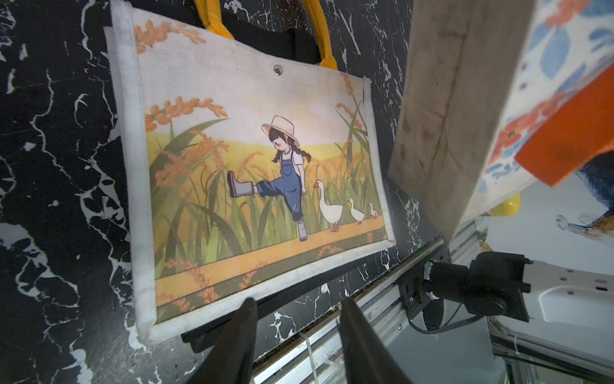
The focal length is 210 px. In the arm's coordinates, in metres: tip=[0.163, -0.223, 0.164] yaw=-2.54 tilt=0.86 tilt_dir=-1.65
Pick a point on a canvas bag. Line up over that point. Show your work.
Canvas bag: at (218, 248)
Where the gripper would land: (219, 265)
Offset right in the image ≈ -0.002 m
Offset up in the image ≈ 0.015 m
Image right, in the arm's axes = (cos(yaw), sin(yaw)) = (cos(-2.54), sin(-2.54)) = (-0.824, -0.566)
Image up, in the arm's axes = (-sin(yaw), cos(yaw)) = (0.566, -0.824)
Move = offset right × image right + offset up × image up = -0.002 × (-0.824, -0.566) + 0.015 × (0.566, -0.824) = (0.010, -0.011) m
New position = tip + move = (0.163, -0.223) + (0.010, -0.011) = (0.173, -0.234) m
Length of the move = √(0.010² + (-0.011)²) = 0.015 m
Lined up already (within 0.02 m)? 0.015 < 0.02, so yes
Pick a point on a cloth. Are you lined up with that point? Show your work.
Cloth: at (286, 186)
Where the gripper would land: (219, 265)
Offset right in the image ≈ 0.072 m
Offset up in the image ≈ 0.075 m
Image right, in the arm's axes = (cos(yaw), sin(yaw)) = (cos(-2.54), sin(-2.54)) = (-0.824, -0.566)
Image up, in the arm's axes = (-sin(yaw), cos(yaw)) = (0.566, -0.824)
Move = offset right × image right + offset up × image up = 0.072 × (-0.824, -0.566) + 0.075 × (0.566, -0.824) = (-0.017, -0.103) m
New position = tip + move = (0.163, -0.223) + (-0.017, -0.103) = (0.146, -0.326) m
Length of the move = √((-0.017)² + (-0.103)²) = 0.104 m
Lined up (within 0.02 m)? 0.104 ≥ 0.02, so no
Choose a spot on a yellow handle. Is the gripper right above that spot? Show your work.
Yellow handle: at (218, 29)
Where the gripper would land: (219, 265)
Offset right in the image ≈ -0.017 m
Offset up in the image ≈ 0.209 m
Image right, in the arm's axes = (cos(yaw), sin(yaw)) = (cos(-2.54), sin(-2.54)) = (-0.824, -0.566)
Image up, in the arm's axes = (-sin(yaw), cos(yaw)) = (0.566, -0.824)
Move = offset right × image right + offset up × image up = -0.017 × (-0.824, -0.566) + 0.209 × (0.566, -0.824) = (0.132, -0.163) m
New position = tip + move = (0.163, -0.223) + (0.132, -0.163) = (0.295, -0.386) m
Length of the move = √(0.132² + (-0.163)²) = 0.210 m
Lined up (within 0.02 m)? 0.210 ≥ 0.02, so no
